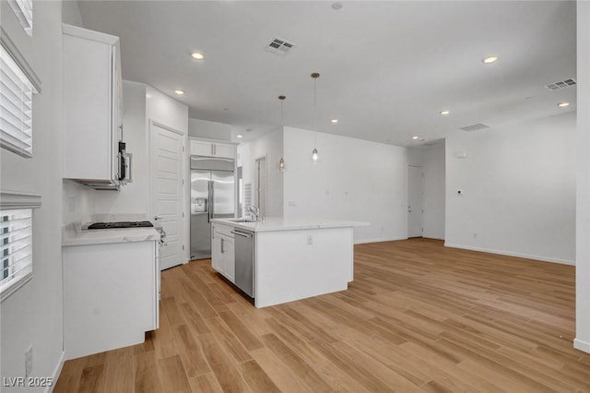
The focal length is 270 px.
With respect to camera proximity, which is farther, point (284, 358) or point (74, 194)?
point (74, 194)

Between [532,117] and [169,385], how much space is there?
7.56 metres

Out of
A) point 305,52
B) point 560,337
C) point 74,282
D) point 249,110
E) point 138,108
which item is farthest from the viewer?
point 249,110

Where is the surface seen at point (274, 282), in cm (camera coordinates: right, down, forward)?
(-24, 98, 312)

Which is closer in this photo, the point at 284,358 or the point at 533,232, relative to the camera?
the point at 284,358

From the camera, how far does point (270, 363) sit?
79.4 inches

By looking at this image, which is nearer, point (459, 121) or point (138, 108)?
point (138, 108)

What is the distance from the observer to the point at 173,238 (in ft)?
16.0

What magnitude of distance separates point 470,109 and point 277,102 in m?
3.64

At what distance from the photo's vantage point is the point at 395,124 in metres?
6.22

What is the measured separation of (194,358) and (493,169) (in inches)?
286

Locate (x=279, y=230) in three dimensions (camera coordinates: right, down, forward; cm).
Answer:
(-17, 38, 310)

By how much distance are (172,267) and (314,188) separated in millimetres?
3639

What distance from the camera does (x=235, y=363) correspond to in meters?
2.01

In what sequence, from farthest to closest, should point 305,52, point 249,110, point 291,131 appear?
point 291,131, point 249,110, point 305,52

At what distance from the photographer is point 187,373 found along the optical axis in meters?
1.90

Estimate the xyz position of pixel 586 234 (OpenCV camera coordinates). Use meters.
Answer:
(2.30, 0.30, 2.16)

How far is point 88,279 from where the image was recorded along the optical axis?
82.2 inches

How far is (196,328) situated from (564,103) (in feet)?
22.1

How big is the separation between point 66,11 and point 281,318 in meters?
3.24

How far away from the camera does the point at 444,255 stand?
618 centimetres

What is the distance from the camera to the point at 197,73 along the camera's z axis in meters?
3.79

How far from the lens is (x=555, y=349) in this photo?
7.29ft
